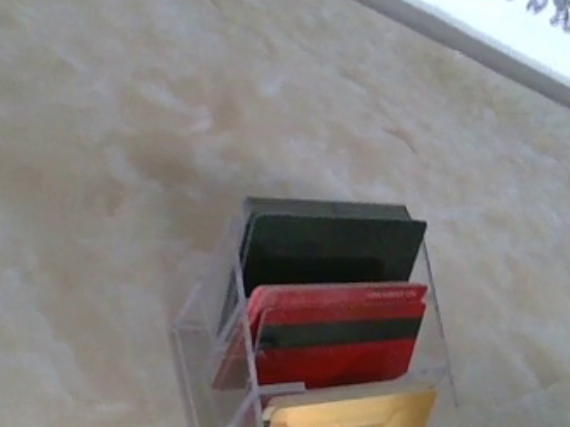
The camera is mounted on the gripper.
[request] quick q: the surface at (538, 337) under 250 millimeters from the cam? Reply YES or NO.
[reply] NO
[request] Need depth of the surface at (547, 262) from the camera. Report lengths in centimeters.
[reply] about 47.5 centimeters
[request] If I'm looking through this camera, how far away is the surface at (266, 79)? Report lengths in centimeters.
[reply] about 41.6 centimeters
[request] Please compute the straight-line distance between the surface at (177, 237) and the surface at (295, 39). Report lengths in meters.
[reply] about 0.186 meters
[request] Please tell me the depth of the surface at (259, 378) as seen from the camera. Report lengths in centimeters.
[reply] about 26.1 centimeters
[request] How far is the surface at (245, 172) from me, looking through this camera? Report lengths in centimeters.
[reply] about 36.8 centimeters
